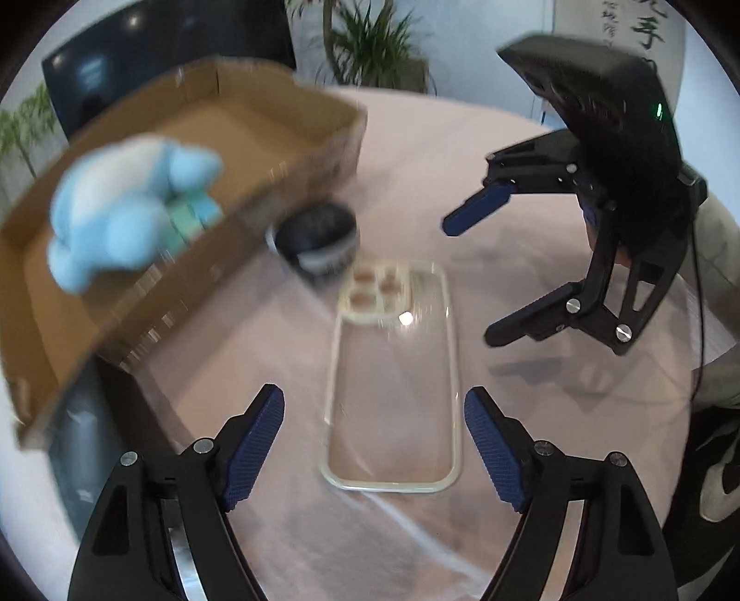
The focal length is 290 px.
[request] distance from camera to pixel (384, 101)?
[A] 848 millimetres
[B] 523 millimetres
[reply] B
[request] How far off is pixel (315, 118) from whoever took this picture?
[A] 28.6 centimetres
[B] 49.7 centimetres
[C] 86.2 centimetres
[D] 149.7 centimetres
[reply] A
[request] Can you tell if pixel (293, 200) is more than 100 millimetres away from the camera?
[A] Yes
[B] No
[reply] A
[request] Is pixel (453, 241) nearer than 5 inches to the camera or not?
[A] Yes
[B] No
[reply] B
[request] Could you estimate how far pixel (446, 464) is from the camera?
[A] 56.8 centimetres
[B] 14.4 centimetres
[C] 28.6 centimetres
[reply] B
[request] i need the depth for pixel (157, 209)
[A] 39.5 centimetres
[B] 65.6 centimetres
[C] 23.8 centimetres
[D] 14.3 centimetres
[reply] D
